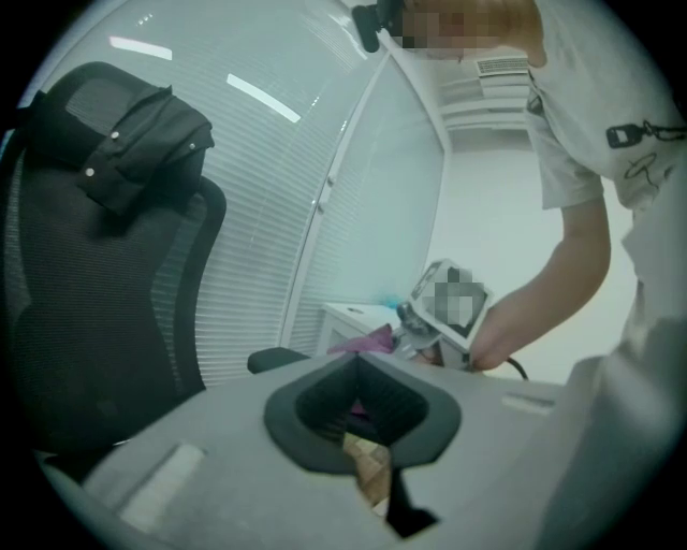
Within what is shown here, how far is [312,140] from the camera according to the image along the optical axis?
1.546ft

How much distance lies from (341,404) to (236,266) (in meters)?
0.461

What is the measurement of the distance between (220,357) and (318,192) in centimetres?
63.9

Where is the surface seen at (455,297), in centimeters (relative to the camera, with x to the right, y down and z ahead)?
(10.0, 2.3, 13.4)

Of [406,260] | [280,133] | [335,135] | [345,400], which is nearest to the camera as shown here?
[345,400]

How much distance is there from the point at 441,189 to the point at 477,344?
5.468 feet

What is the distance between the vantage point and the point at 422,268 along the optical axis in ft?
4.252

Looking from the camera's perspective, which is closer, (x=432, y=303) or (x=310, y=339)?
(x=432, y=303)

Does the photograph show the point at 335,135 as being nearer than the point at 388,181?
Yes

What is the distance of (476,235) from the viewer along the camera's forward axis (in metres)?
1.209

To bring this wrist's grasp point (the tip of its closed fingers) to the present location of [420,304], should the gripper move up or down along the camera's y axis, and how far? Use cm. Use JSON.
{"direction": "up", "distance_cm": 2.4}

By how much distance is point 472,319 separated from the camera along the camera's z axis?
0.416ft

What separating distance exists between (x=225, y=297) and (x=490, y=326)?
0.562 m

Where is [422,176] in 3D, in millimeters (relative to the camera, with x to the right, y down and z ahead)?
(555, -721, 1049)

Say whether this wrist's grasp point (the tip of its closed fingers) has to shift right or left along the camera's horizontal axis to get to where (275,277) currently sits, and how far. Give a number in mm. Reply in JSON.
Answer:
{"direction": "left", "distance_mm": 243}

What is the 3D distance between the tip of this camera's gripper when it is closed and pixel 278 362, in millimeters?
170

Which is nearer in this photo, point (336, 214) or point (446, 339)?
point (446, 339)

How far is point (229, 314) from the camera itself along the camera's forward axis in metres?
0.406

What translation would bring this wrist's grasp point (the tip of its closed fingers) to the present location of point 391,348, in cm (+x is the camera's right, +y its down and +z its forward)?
(4.6, 4.2, 7.9)

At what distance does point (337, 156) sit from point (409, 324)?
2.071 ft

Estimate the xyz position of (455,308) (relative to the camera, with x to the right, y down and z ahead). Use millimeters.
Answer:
(99, 33, 131)

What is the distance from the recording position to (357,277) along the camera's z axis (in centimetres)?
76.5

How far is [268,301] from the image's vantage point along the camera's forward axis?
49.1cm

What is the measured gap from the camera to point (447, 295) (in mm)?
135

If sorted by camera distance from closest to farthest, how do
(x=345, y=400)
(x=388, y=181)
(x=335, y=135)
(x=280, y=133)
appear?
(x=345, y=400) → (x=280, y=133) → (x=335, y=135) → (x=388, y=181)

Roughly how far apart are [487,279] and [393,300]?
89.4cm

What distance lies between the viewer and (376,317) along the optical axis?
23.95 inches
